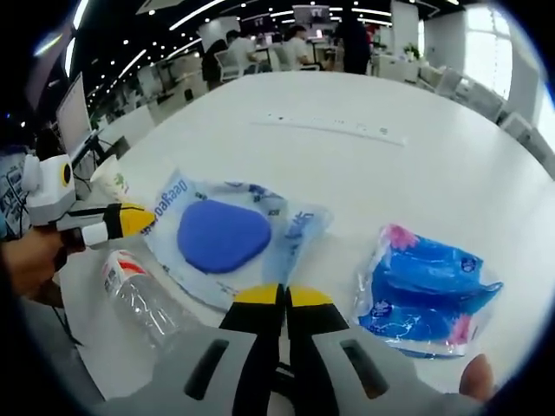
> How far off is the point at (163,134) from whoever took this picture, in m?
0.432 m
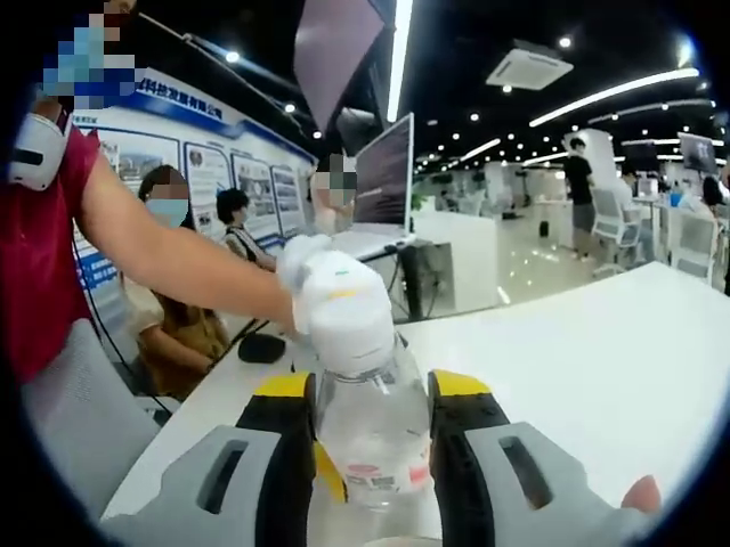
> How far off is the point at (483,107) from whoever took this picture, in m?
3.285 m
